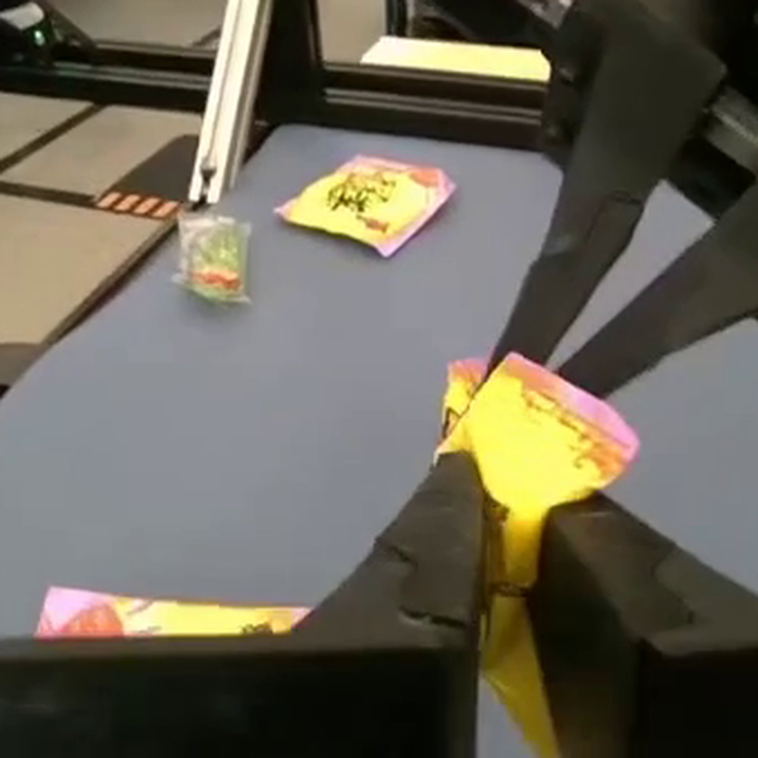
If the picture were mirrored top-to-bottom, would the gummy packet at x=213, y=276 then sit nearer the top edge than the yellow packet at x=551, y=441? no
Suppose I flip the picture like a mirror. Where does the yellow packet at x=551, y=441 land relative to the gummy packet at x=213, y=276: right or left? left
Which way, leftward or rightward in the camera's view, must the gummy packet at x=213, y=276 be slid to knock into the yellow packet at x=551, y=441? rightward
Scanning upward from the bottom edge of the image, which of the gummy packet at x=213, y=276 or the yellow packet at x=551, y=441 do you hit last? the gummy packet
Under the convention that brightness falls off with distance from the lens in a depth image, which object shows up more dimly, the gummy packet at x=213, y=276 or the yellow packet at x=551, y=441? the gummy packet
